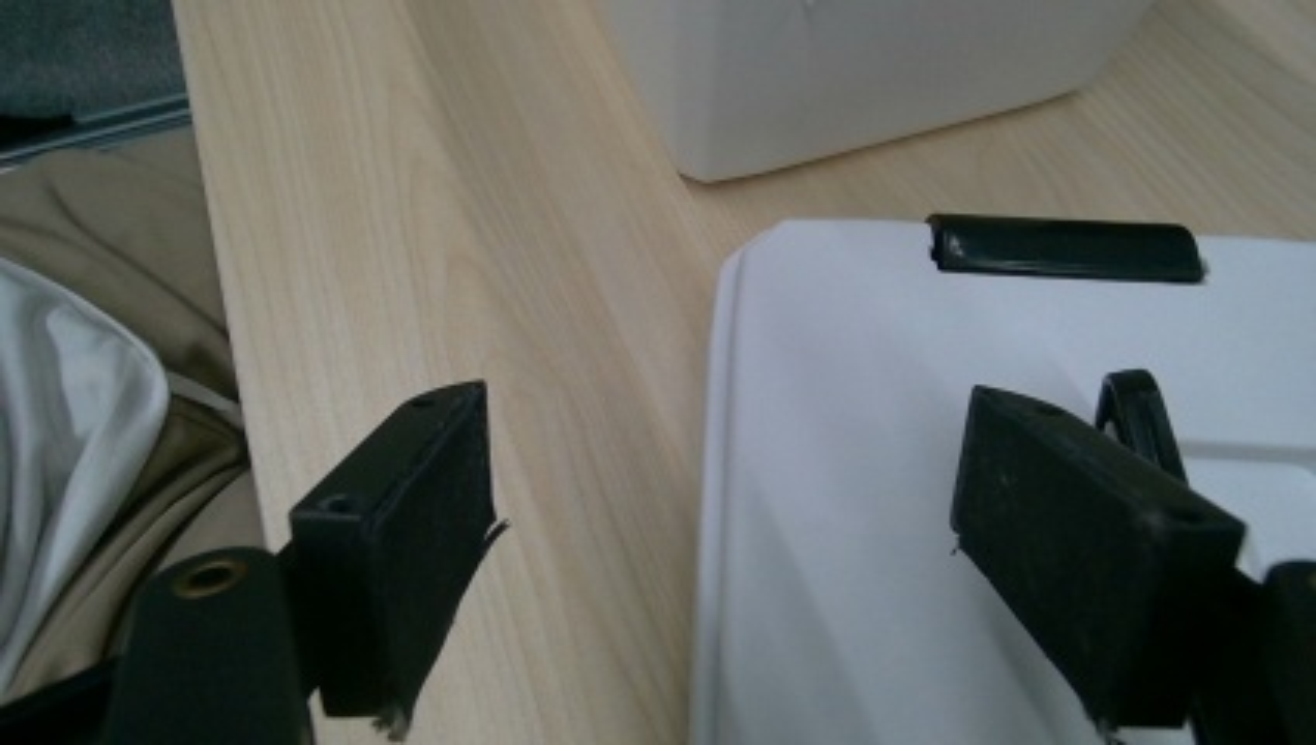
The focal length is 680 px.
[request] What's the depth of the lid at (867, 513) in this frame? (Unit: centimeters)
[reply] Somewhere near 14.8 cm.
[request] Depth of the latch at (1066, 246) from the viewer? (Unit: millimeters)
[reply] It's 174 mm away.
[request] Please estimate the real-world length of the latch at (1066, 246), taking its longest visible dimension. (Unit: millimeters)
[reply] Somewhere around 68 mm.
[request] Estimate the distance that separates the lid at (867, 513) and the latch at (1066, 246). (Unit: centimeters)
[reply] Close to 9.2 cm.
